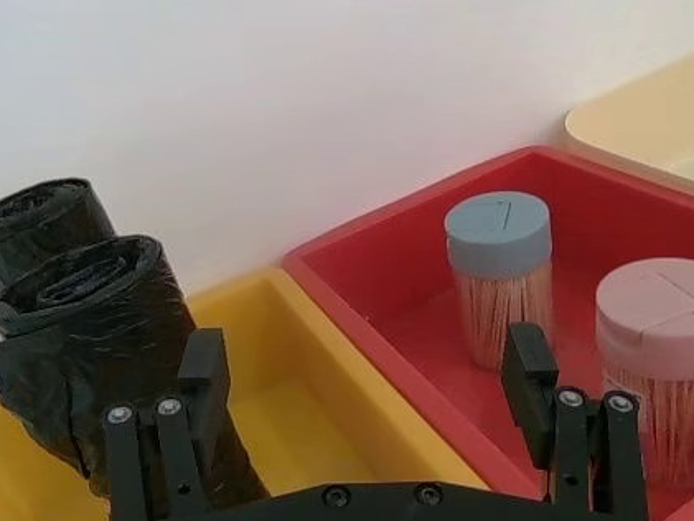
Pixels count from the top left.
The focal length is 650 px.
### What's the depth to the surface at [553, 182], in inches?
roughly 15.6 inches

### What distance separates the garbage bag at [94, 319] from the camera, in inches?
roughly 6.5 inches

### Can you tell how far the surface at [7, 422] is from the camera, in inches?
roughly 12.5 inches

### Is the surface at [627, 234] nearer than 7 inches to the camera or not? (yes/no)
no

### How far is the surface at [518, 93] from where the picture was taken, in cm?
roughly 40.8 centimeters

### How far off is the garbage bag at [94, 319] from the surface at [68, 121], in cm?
roughly 15.9 centimeters

